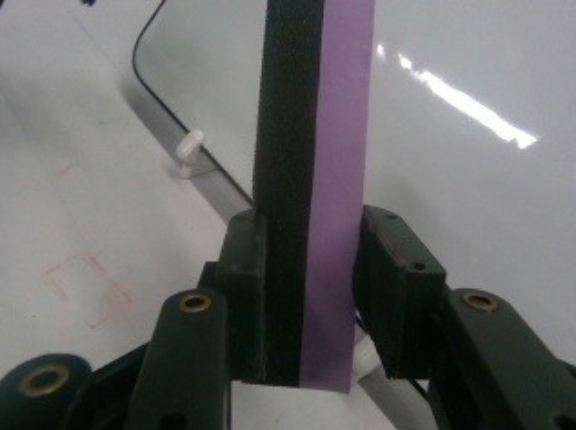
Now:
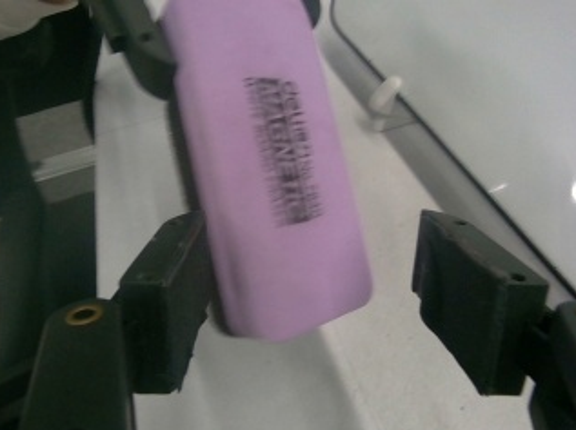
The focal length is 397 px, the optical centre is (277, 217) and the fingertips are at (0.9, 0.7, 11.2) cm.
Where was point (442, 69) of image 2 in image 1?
[237, 127]
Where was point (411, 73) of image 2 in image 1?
[211, 128]
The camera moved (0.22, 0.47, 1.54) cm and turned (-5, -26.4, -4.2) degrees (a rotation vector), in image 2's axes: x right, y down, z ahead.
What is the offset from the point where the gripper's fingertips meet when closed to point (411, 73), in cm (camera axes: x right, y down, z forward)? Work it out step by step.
Match in image 1: (211, 128)
Lens distortion: small, but the parallax is too slight for a reliable depth
Depth: about 22.9 cm
Right of the camera = (x - centre x) * depth / focal length = (411 - 277) * 22.9 / 397 = 7.7 cm
Down from the camera = (y - centre y) * depth / focal length = (73 - 217) * 22.9 / 397 = -8.3 cm
Offset = (right, down, depth) - fingertips = (7.7, -8.3, 22.9) - (0.9, 0.7, 11.2) = (6.8, -9.0, 11.7) cm
Between the fingers? no
